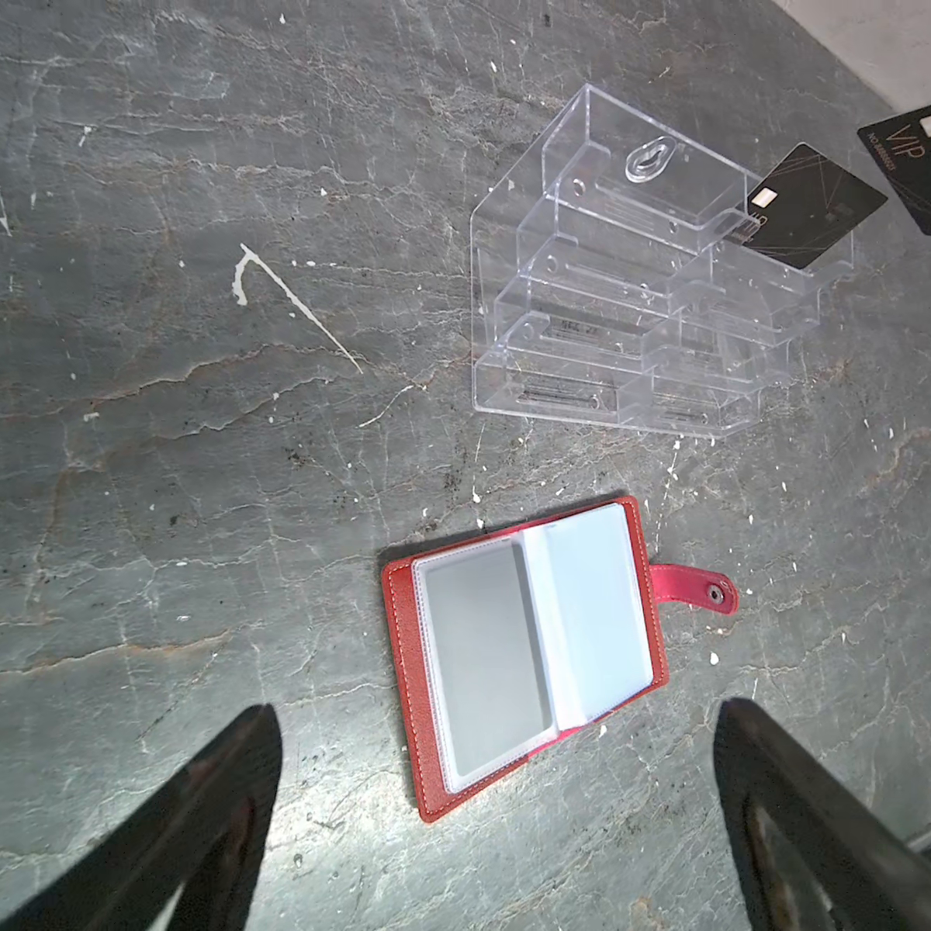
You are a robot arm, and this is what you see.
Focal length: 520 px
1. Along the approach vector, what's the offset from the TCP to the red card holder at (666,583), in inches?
~7.1 in
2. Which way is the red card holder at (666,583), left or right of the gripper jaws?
Right
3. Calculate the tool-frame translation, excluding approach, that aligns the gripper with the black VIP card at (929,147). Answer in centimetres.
Right by 18.2 cm / up by 9.3 cm
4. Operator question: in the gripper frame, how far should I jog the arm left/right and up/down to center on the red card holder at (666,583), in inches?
Right by 4.0 in / down by 4.9 in
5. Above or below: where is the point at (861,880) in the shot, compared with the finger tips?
Below
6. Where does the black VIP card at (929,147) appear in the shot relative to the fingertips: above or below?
Above
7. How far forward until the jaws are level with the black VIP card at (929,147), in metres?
~0.182 m
